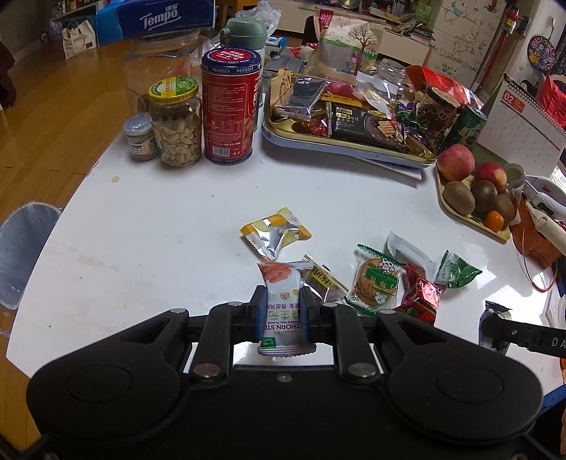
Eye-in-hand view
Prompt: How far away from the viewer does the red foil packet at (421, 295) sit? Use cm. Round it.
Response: Approx. 26 cm.

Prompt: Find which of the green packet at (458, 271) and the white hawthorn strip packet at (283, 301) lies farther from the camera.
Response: The green packet.

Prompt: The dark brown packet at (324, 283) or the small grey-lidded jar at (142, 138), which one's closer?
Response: The dark brown packet.

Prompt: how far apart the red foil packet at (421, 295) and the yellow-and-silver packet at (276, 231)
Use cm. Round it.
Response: Approx. 18 cm.

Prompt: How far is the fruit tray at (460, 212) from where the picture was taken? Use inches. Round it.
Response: Approx. 15 in.

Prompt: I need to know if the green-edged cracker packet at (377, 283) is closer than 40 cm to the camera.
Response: Yes.

